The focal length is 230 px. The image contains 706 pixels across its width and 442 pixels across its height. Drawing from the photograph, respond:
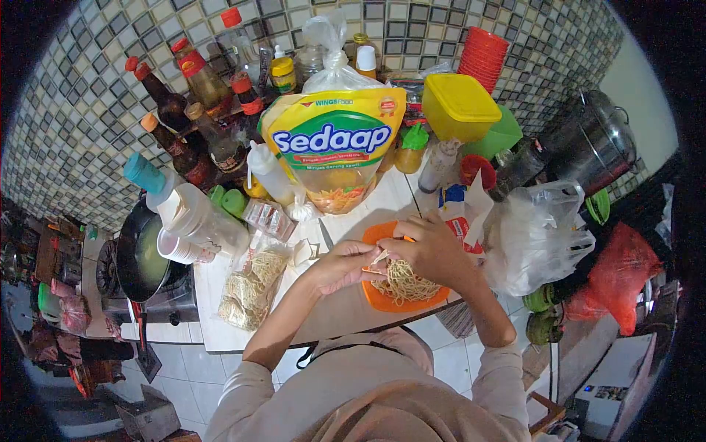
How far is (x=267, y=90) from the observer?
0.346 meters

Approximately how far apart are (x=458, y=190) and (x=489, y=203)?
0.099 meters

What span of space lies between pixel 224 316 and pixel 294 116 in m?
0.389

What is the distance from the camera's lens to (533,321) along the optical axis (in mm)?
1098

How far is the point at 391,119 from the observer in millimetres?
287

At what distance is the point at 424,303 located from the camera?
0.401 meters

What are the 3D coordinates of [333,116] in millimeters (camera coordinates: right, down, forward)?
(-15, -148, 278)

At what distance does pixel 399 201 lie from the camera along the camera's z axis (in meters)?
0.508

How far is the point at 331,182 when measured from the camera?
1.752 feet

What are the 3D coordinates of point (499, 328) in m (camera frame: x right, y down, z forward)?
(0.238, 0.154, 0.262)

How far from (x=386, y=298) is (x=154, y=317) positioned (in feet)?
2.483

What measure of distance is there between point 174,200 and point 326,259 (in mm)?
261

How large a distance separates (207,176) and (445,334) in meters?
1.399

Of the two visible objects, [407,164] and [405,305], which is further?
[407,164]

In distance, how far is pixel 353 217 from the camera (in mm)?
500

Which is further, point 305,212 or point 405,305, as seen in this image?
point 305,212

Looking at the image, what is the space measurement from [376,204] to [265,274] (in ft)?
0.927

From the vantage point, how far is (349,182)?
504 mm

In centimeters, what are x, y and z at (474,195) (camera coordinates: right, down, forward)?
(25.3, -6.2, 38.6)

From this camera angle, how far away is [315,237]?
0.491 m
